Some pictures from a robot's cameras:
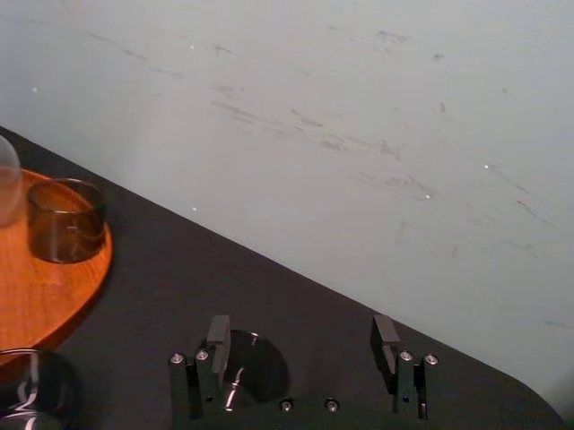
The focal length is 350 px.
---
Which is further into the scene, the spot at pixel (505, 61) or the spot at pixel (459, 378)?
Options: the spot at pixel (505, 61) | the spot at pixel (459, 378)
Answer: the spot at pixel (459, 378)
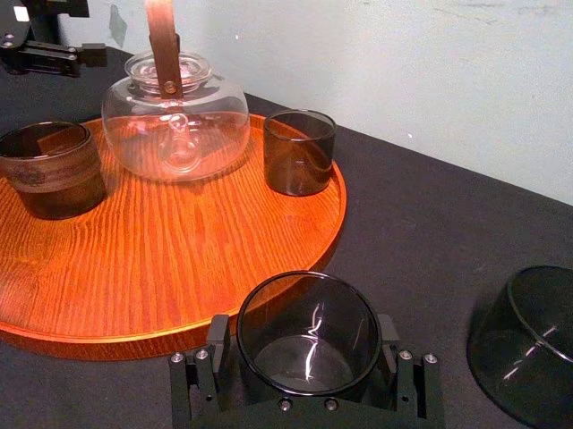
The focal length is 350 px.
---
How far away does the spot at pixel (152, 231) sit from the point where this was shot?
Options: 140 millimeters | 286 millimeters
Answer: 286 millimeters
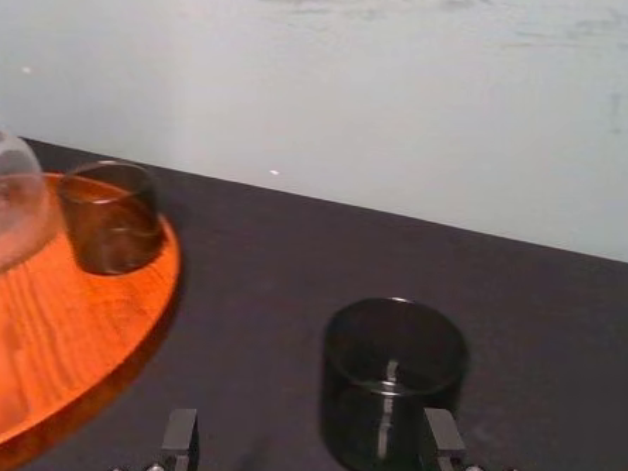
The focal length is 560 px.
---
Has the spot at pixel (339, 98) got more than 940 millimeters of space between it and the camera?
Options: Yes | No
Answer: No
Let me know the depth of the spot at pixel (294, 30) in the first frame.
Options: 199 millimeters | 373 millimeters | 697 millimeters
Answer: 373 millimeters
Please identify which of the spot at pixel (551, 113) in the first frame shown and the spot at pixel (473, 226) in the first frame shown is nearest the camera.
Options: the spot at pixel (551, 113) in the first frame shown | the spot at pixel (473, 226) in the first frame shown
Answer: the spot at pixel (551, 113) in the first frame shown
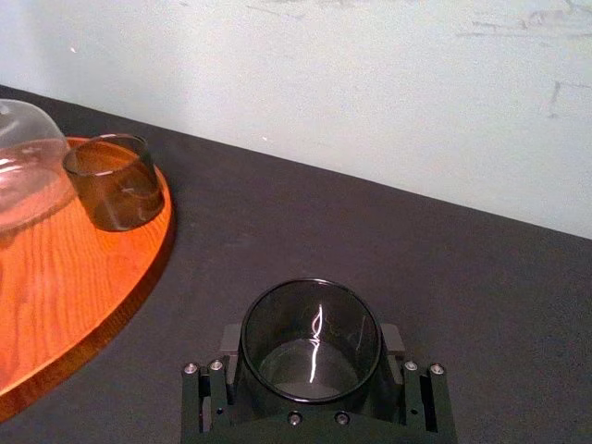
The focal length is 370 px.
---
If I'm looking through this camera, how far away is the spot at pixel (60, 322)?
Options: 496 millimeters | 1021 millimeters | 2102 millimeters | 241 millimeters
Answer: 241 millimeters
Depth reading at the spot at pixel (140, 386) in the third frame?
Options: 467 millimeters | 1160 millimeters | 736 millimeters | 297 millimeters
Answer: 297 millimeters
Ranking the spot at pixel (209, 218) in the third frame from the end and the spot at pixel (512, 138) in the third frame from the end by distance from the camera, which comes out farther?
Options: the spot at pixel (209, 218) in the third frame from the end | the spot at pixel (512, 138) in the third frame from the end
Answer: the spot at pixel (512, 138) in the third frame from the end
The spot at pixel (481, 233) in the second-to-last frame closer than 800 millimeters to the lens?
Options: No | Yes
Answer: Yes
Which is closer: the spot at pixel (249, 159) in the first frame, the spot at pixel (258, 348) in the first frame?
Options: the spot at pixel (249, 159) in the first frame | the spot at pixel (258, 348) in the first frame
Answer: the spot at pixel (258, 348) in the first frame
